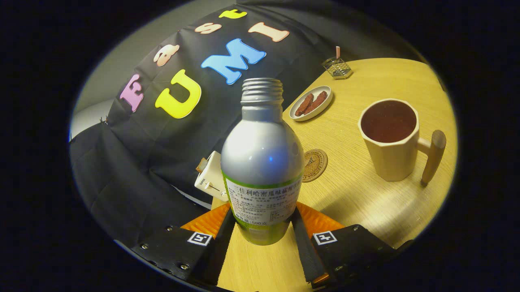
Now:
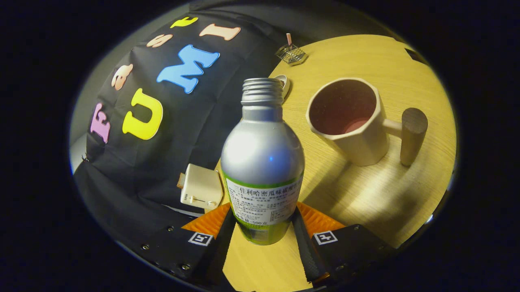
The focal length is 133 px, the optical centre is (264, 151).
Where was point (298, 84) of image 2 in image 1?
[340, 97]
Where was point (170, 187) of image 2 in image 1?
[188, 169]
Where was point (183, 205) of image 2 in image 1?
[195, 189]
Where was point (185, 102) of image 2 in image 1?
[224, 92]
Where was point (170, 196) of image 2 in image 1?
[184, 177]
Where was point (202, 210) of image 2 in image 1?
[211, 199]
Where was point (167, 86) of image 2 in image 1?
[209, 73]
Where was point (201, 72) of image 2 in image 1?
[246, 67]
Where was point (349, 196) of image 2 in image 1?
[373, 207]
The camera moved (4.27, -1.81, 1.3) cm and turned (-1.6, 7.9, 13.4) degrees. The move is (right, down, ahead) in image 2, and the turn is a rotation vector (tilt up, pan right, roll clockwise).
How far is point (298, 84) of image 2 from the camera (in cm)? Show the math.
Same point in image 1: (340, 97)
Lens distortion: too large to triangulate
Depth by eye ≈ 37.8 cm
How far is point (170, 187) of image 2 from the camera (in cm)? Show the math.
Same point in image 1: (188, 169)
Lens distortion: too large to triangulate
Depth by eye ≈ 67.5 cm
